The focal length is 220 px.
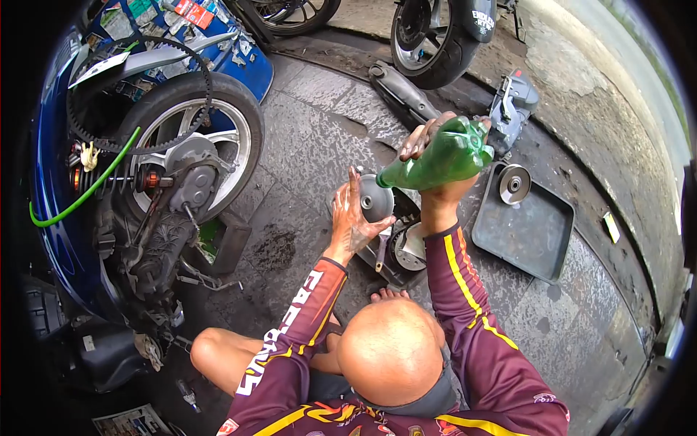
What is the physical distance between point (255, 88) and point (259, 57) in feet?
0.544

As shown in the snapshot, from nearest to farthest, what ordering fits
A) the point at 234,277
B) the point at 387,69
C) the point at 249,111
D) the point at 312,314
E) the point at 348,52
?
the point at 312,314
the point at 249,111
the point at 387,69
the point at 234,277
the point at 348,52

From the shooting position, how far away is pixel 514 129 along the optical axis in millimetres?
534

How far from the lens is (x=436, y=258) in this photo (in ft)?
0.927

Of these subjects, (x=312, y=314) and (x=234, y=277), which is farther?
(x=234, y=277)

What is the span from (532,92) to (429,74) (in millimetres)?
448

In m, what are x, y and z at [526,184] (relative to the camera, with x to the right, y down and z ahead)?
(0.496, -0.095, 0.524)

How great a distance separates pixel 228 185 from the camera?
617mm

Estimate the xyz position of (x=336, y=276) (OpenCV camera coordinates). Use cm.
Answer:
(-4.2, 11.0, 39.8)

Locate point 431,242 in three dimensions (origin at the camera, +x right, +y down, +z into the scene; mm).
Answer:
(94, 33, 281)

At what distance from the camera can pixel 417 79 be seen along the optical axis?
589 millimetres

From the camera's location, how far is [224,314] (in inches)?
28.58

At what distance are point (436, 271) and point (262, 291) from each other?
63.6cm

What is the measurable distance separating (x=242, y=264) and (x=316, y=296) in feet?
1.639

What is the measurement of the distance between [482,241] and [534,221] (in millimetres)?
213

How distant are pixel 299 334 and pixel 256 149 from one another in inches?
20.52

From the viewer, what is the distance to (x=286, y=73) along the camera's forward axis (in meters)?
0.824

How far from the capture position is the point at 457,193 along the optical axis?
0.757ft

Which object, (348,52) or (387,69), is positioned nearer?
(387,69)

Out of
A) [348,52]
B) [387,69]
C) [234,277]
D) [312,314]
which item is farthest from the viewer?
[348,52]

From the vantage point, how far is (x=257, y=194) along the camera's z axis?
29.87 inches

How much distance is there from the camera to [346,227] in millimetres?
412
